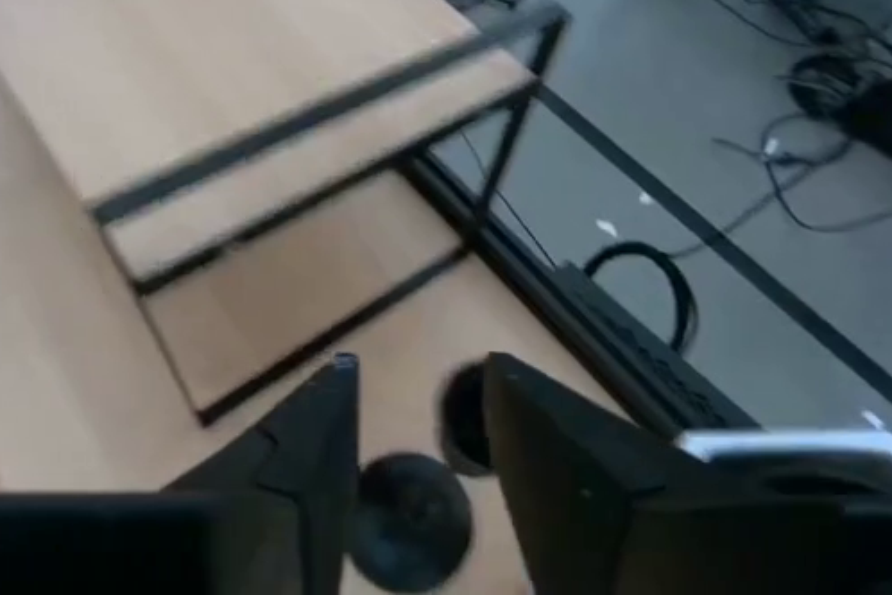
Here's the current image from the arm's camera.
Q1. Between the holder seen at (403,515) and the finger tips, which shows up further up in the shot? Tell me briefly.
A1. The finger tips are further up in the shot.

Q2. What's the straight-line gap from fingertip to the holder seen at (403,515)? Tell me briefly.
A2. 0.214 m away.

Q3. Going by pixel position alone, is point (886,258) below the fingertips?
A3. No.

